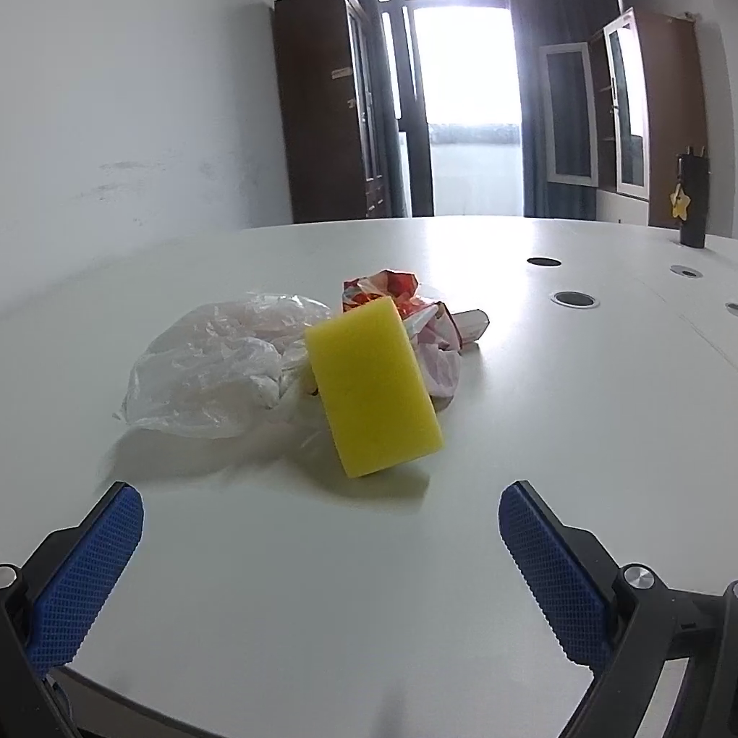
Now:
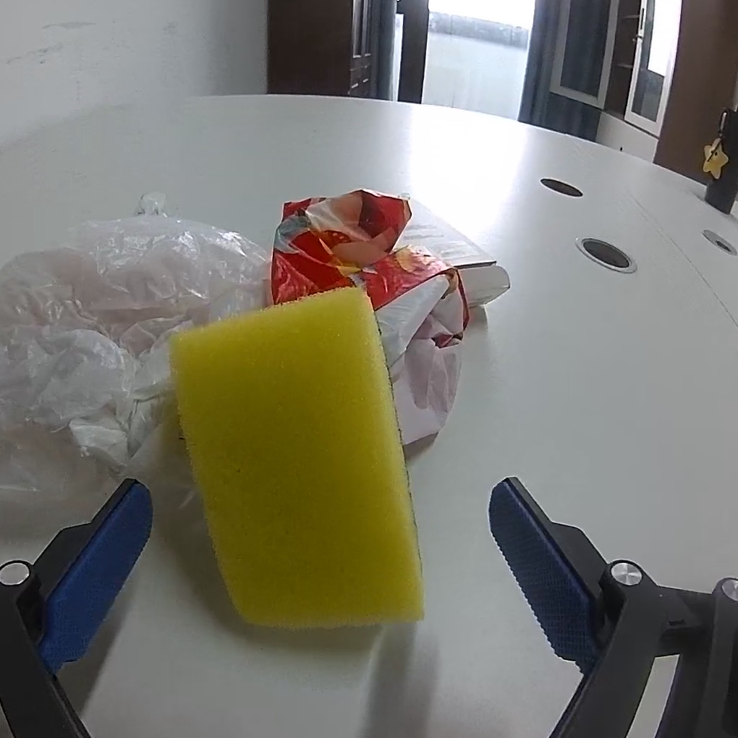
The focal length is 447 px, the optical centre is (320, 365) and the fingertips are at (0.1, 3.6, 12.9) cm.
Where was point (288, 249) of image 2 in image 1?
[351, 303]
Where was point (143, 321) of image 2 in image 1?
[279, 337]
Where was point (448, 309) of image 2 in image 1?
[446, 331]
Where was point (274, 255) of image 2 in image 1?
[344, 306]
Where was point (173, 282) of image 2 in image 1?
[293, 318]
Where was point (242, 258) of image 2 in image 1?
[327, 309]
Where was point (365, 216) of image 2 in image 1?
[390, 285]
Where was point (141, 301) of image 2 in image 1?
[278, 326]
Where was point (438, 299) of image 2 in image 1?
[433, 315]
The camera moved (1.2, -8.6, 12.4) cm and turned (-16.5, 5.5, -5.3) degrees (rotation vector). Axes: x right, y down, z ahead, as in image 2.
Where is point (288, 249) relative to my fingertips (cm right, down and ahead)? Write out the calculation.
Same point in image 1: (351, 303)
Lens distortion: small
With the camera's turn undone = (351, 303) rotated by (16.5, -5.5, 5.3) degrees = (321, 164)
Disparity in y = 164 - 249 = -85 px
Pixels from centre = 164 - 365 = -201 px
Depth = (focal length * move down - pixels from centre * move ahead) / disparity = (447 * (-8.6) - (-201) * 12.4) / (-85) = (-3844.2 - (-2492.4)) / (-85) = -1351.8 / (-85) = 15.9 cm
Right of the camera = (x - centre x) * depth / focal length = (288 - 320) * 15.9 / 447 = -1.1 cm
Down from the camera = (y - centre y) * depth / focal length = (249 - 365) * 15.9 / 447 = -4.1 cm
Offset = (right, down, depth) - fingertips = (-1.1, -4.1, 15.9) - (0.1, 3.6, 12.9) = (-1.2, -7.7, 3.0) cm
Between the fingers? no
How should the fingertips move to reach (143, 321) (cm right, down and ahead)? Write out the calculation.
Same point in image 1: (279, 337)
Lens distortion: small
With the camera's turn undone = (279, 337) rotated by (16.5, -5.5, 5.3) degrees = (240, 194)
Disparity in y = 194 - 321 = -127 px
Pixels from centre = 194 - 365 = -171 px
Depth = (focal length * move down - pixels from centre * move ahead) / disparity = (447 * (-8.6) - (-171) * 12.4) / (-127) = (-3844.2 - (-2120.4)) / (-127) = -1723.8 / (-127) = 13.6 cm
Right of the camera: about -5.7 cm
Down from the camera: about -1.4 cm
Offset = (right, down, depth) - fingertips = (-5.7, -1.4, 13.6) - (0.1, 3.6, 12.9) = (-5.8, -5.0, 0.7) cm
Between the fingers? no
